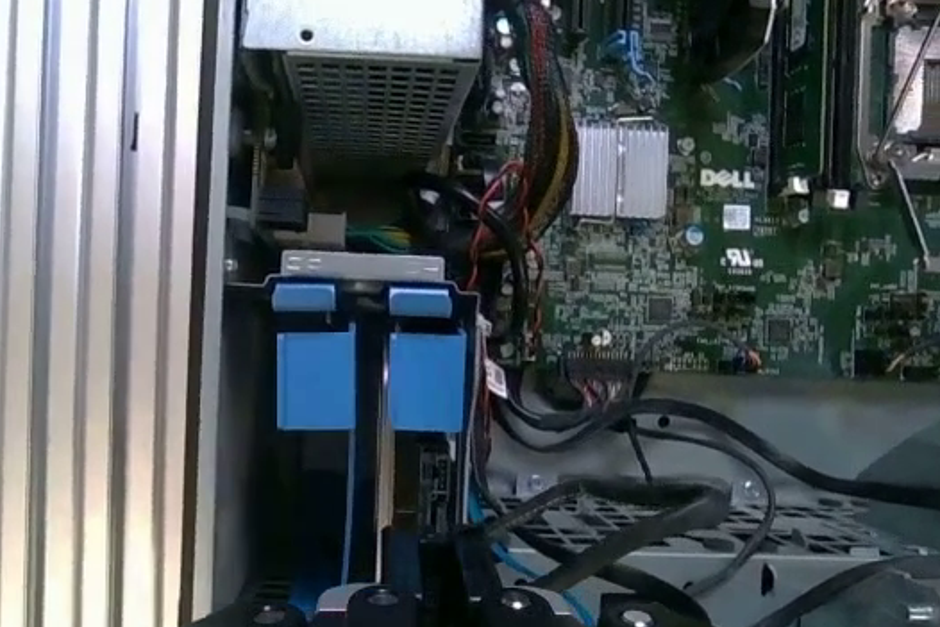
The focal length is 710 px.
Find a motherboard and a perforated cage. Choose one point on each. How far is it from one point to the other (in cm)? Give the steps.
Motherboard: at (772, 242), depth ≈ 33.4 cm
Perforated cage: at (374, 117), depth ≈ 23.1 cm
Difference across the image ≈ 19.1 cm
Depth difference = 33.4 - 23.1 = 10.3 cm
Distance = √(difference across the image² + depth difference²) = √(19.1² + 10.3²) = 21.7 cm
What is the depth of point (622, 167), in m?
0.32
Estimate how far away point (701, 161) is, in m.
0.33
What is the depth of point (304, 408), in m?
0.19
